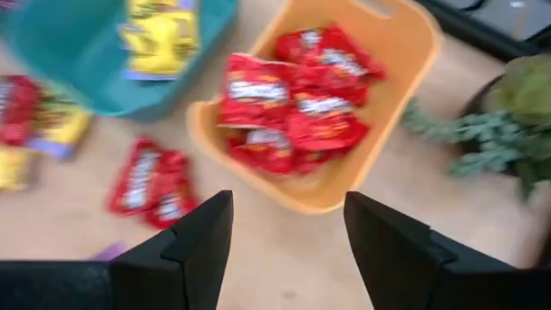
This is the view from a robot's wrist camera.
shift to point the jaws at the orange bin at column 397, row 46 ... 124 mm right; 49 mm up
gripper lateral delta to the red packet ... 118 mm left
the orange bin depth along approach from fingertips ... 208 mm
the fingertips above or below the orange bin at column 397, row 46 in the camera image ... below
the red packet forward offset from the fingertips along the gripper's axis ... 154 mm
